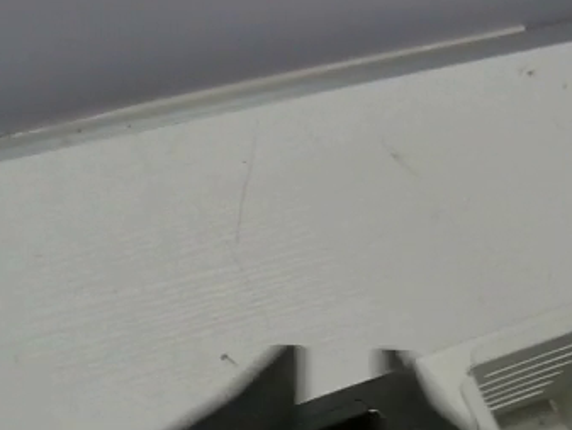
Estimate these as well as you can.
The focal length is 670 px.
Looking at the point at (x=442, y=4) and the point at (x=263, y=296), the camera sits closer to the point at (x=263, y=296).
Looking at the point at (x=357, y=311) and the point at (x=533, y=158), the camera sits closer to the point at (x=357, y=311).
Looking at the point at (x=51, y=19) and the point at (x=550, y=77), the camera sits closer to the point at (x=51, y=19).
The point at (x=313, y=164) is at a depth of 43.5 cm.
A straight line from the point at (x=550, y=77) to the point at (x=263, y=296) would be 27.0 cm long.
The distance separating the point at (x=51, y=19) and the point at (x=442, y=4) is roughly 25.7 cm.
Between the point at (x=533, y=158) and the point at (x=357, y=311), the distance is 16.7 cm.
